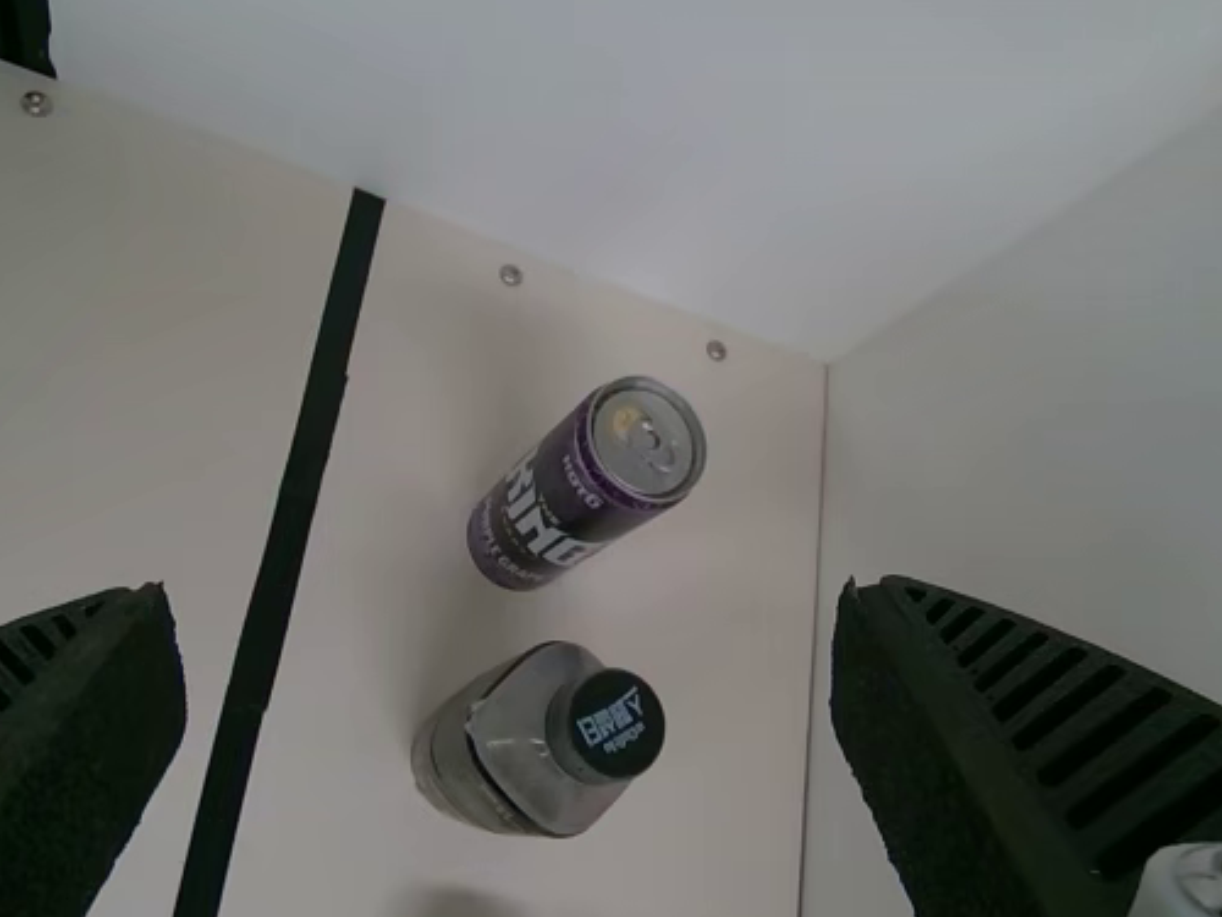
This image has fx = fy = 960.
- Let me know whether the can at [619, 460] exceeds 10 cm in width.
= no
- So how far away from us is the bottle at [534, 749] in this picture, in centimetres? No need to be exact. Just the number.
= 35
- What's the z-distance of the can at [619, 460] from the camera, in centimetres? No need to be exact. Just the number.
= 38
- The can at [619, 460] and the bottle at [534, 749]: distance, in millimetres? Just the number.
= 117
